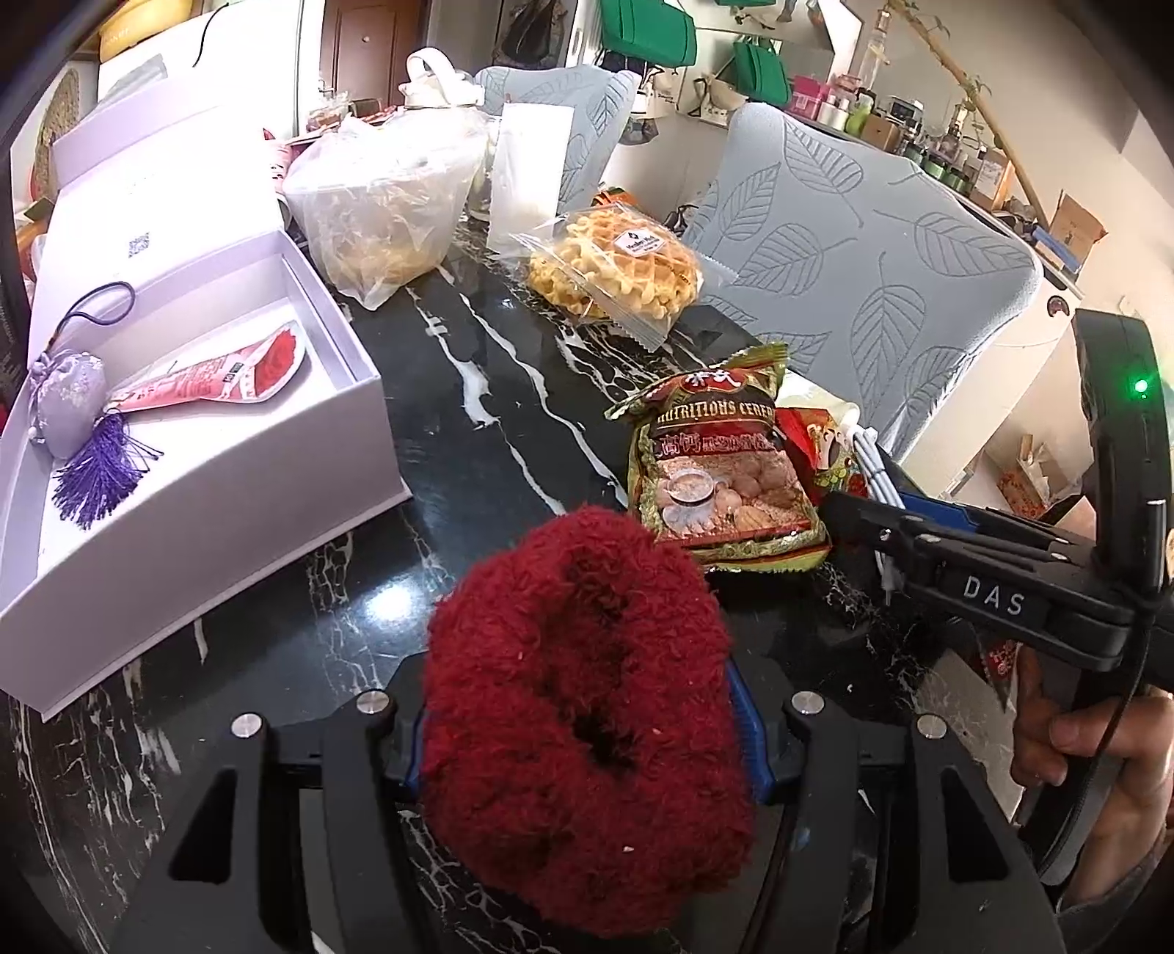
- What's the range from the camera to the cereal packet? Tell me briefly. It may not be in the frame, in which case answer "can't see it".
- Along the camera's viewing axis, the cereal packet is 6.4 inches out.
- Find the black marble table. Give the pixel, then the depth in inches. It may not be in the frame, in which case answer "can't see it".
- column 470, row 412, 8.0 inches
